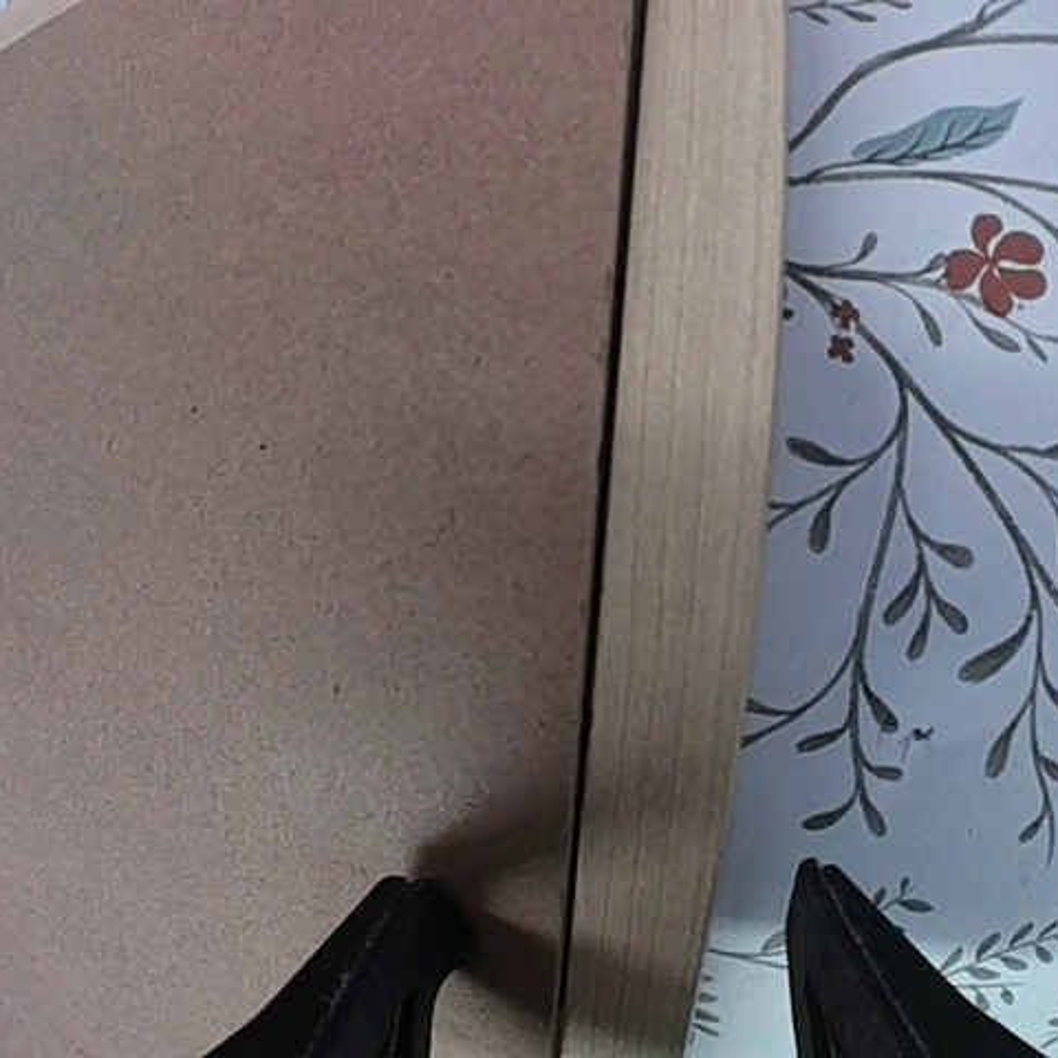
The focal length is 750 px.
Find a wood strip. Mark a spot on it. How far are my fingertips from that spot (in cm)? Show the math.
Where the fingertips would meet: pixel (608, 909), depth: about 9.3 cm
Wood strip: pixel (691, 446), depth: about 8.8 cm
Ahead = object depth - fingertip depth = 8.8 - 9.3 = -0.5 cm
Right of the fingertips: about 1.0 cm
Down from the fingertips: about -6.2 cm
Distance = sqrt(ahead^2 + right^2 + down^2) = sqrt((-0.5)^2 + 1.0^2 + (-6.2)^2) = 6.3 cm
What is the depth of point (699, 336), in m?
0.09
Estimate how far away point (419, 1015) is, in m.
0.09
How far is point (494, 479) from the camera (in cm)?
9.3
